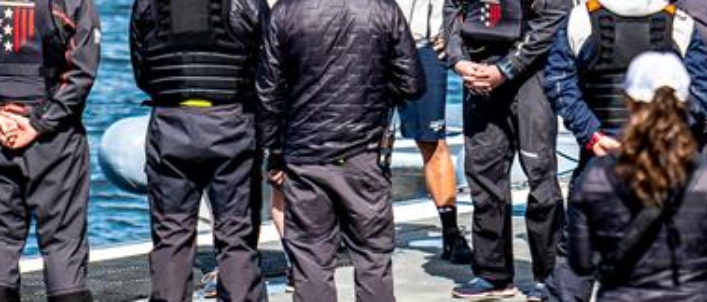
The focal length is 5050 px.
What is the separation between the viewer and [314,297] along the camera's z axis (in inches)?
761

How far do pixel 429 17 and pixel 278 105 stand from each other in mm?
5329

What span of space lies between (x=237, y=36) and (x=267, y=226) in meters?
7.74

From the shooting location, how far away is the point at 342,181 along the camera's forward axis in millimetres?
19287

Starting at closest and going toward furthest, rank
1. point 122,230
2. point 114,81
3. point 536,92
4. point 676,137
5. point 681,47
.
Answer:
point 676,137 → point 681,47 → point 536,92 → point 122,230 → point 114,81

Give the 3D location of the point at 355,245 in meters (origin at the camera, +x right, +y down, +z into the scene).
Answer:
(0.01, 0.36, 19.37)

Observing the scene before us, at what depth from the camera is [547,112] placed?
2261 cm

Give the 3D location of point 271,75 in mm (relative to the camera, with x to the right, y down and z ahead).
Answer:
(-314, -289, 19339)

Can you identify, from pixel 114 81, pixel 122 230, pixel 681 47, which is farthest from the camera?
pixel 114 81

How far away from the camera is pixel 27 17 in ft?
64.4

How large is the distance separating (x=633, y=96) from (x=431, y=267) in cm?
1115

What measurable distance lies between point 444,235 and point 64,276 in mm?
5714

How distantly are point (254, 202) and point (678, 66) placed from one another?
6.02 metres

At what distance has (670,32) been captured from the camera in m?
18.5

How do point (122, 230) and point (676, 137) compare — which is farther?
point (122, 230)

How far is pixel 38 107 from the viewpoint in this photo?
65.1ft

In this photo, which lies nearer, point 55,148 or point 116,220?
point 55,148

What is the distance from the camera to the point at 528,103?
22581mm

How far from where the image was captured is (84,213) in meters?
20.3

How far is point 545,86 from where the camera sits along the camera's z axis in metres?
19.3

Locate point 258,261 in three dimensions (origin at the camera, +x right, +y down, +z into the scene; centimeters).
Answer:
(-38, 45, 2034)

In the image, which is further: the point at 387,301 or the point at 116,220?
the point at 116,220

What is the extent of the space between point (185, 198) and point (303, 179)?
2.96 ft
